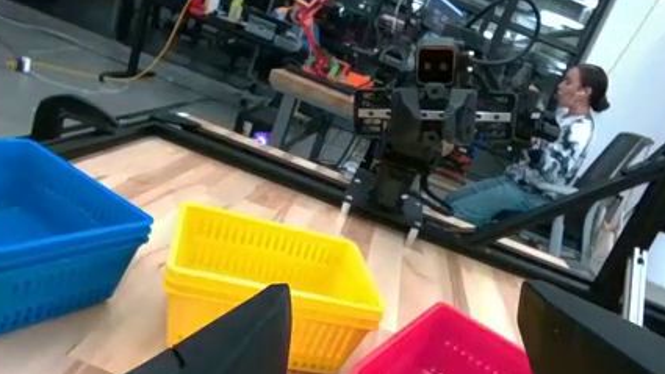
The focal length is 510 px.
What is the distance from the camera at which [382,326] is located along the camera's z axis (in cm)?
47.4

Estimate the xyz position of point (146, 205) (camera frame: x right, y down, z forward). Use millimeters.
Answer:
(-194, 20, 541)

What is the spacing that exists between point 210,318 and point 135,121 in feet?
1.590

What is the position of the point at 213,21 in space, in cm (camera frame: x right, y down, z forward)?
(-83.9, -117.4, 372.6)

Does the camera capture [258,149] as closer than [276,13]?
Yes

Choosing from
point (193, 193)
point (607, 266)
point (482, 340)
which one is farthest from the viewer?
point (607, 266)

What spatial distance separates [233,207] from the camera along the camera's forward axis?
61.4 cm

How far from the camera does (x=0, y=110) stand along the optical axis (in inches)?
108.27

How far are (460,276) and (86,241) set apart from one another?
483 mm

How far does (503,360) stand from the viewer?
37.2 cm

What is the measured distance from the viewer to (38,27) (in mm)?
4378

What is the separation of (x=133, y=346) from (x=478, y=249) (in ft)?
1.780

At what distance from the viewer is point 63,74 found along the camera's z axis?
11.708 ft

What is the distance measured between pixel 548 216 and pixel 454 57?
0.982 ft

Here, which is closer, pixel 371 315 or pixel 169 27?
pixel 371 315

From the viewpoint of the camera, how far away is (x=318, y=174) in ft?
2.679

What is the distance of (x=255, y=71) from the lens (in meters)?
4.239

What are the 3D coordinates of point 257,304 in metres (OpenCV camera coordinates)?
(-0.014, 0.022, 0.094)

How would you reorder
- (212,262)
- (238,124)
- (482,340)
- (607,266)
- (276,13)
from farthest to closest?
1. (276,13)
2. (238,124)
3. (607,266)
4. (212,262)
5. (482,340)

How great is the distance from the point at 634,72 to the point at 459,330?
4970 millimetres

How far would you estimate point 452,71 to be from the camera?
1.937 ft

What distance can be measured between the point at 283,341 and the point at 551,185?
2357 mm

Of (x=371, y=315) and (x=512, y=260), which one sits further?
(x=512, y=260)
